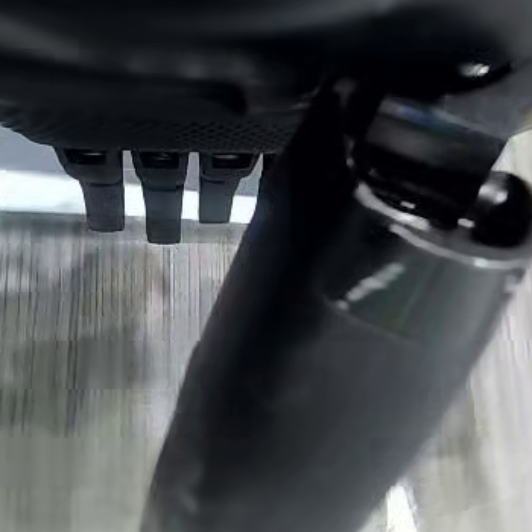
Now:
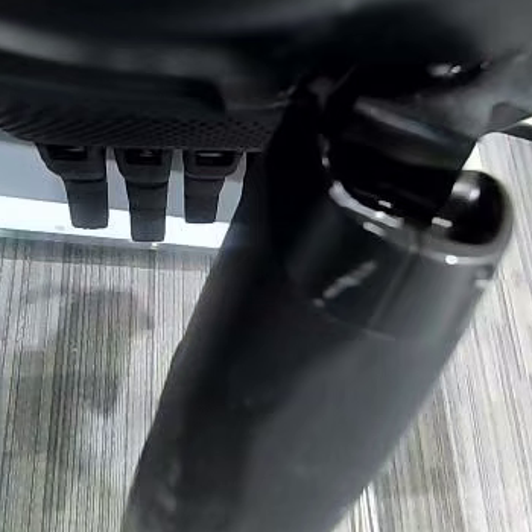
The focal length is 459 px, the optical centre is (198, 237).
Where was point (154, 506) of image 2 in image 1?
on the gripper
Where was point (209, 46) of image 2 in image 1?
on the gripper
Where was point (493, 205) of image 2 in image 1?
on the gripper
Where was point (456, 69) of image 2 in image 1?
on the gripper
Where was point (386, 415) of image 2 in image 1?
on the gripper
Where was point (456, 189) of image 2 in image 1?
on the gripper
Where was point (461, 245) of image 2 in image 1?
on the gripper
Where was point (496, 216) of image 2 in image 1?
on the gripper
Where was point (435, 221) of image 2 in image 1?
on the gripper
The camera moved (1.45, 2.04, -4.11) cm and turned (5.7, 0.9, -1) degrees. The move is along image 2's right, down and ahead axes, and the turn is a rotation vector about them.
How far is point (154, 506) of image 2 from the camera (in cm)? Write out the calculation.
In image 1: it moves with the camera, so can't triangulate
Estimated depth ≈ 9.8 cm
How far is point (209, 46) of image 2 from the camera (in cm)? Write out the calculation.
In image 1: it moves with the camera, so can't triangulate
Estimated depth ≈ 5.6 cm
